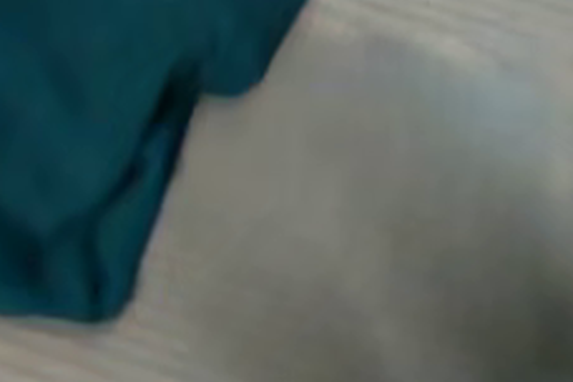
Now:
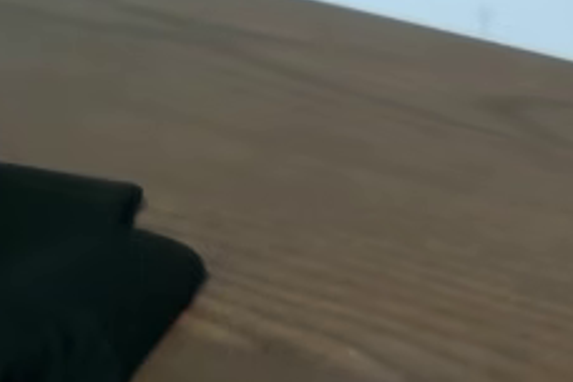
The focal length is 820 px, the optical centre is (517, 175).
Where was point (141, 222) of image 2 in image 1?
out of view
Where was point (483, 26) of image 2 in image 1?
out of view
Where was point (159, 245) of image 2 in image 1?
out of view
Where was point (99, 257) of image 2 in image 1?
out of view
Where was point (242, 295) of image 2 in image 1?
out of view
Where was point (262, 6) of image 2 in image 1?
out of view
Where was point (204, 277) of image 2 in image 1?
out of view
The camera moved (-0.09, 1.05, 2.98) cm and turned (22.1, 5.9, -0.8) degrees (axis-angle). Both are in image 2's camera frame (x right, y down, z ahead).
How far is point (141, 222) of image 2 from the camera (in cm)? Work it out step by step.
In image 1: out of view, so can't triangulate
Estimated depth ≈ 36.8 cm
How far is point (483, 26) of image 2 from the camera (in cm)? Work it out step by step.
In image 1: out of view, so can't triangulate
Estimated depth ≈ 59.8 cm
